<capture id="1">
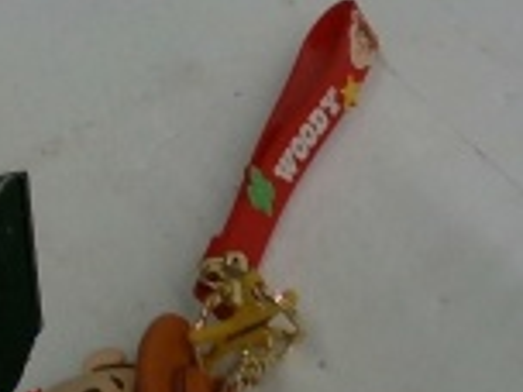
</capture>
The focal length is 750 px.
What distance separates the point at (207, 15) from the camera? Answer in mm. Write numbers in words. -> two hundred sixty-one millimetres
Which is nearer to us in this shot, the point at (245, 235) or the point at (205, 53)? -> the point at (245, 235)
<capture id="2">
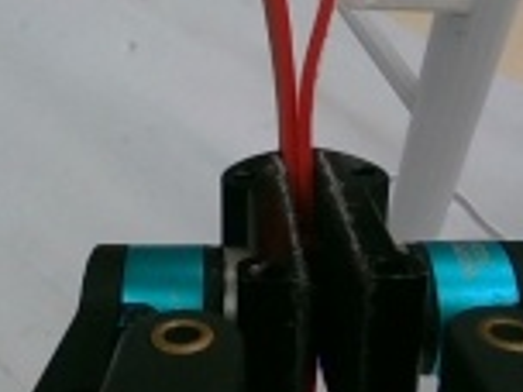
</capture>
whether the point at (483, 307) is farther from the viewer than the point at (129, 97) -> nope
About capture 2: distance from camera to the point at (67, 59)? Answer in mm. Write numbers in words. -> three hundred fifty-seven millimetres
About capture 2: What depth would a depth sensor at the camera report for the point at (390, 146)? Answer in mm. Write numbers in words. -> three hundred twenty-seven millimetres
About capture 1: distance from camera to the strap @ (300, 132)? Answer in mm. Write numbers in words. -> two hundred eighteen millimetres
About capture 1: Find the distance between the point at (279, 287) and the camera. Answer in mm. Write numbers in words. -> two hundred seven millimetres
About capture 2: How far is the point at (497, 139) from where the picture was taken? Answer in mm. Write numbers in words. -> three hundred twenty-eight millimetres
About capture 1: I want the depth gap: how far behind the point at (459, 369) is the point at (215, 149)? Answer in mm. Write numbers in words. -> thirty-six millimetres
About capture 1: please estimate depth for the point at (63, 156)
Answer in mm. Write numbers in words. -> two hundred thirty millimetres
